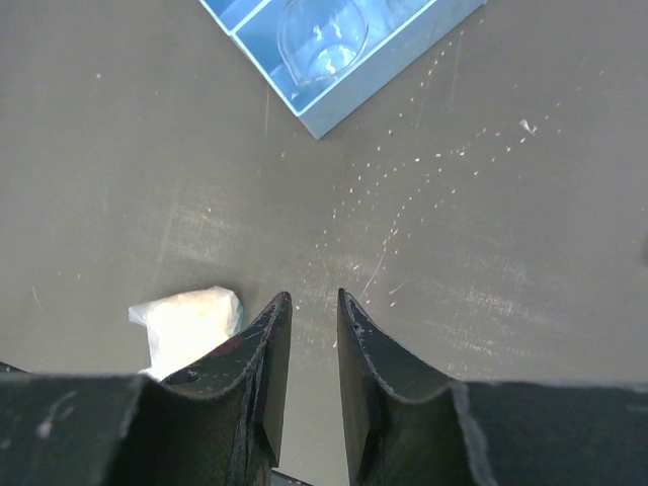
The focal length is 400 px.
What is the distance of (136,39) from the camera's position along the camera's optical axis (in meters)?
0.357

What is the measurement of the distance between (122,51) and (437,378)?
0.407m

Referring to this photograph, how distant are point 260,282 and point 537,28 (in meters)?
0.287

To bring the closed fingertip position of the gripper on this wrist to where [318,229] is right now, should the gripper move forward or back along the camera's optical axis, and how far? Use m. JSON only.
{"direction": "forward", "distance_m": 0.171}

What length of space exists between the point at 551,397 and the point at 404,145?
293mm

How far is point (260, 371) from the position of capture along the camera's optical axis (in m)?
0.080

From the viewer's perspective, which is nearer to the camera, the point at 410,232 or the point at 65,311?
the point at 410,232

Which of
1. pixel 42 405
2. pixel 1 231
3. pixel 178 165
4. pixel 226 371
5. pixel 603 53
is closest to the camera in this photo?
pixel 42 405

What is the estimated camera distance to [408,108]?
0.308 meters

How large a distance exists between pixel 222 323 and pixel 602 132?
314 millimetres

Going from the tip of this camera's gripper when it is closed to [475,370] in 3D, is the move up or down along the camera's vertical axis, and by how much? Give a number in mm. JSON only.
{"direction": "down", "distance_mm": 72}

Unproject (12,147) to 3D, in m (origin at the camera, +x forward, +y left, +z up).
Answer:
(0.381, 0.302, 0.096)

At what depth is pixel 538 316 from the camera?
0.286 metres

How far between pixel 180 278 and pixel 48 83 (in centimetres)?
23.3

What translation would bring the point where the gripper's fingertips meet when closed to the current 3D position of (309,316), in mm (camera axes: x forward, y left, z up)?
(170, 8, -36)

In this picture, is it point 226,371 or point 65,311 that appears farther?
point 65,311

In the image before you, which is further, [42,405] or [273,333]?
[273,333]

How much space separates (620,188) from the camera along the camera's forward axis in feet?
0.912

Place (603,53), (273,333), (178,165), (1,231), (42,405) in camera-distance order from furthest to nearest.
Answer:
(1,231)
(178,165)
(603,53)
(273,333)
(42,405)

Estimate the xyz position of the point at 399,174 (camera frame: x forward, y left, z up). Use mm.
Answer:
(308, -59, 56)

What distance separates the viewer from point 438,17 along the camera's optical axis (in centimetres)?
26.3

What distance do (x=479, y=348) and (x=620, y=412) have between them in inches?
11.16

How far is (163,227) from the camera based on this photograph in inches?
13.65

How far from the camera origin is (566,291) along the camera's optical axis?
0.283 meters

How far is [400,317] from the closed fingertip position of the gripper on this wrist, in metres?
0.172

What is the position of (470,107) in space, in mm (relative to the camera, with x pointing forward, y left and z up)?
(299, -111, 105)

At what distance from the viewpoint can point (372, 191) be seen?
0.312m
